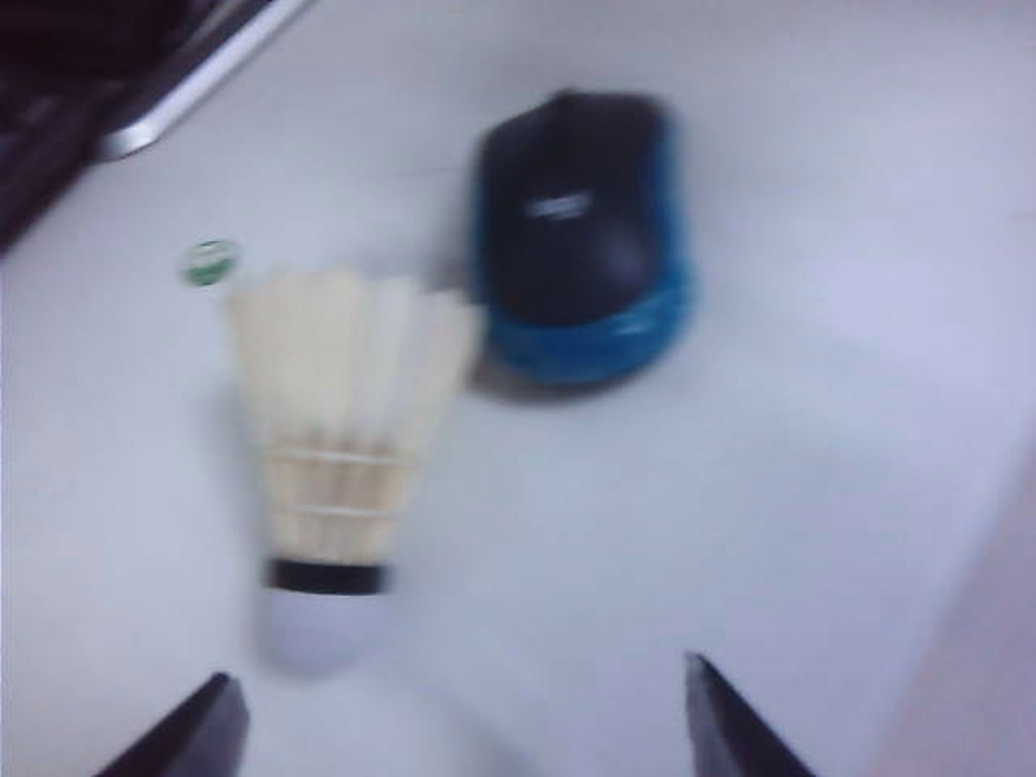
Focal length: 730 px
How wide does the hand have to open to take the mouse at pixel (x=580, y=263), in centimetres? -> I'd estimate 5.2 centimetres.
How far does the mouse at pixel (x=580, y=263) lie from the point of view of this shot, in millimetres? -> Maybe 169 millimetres.
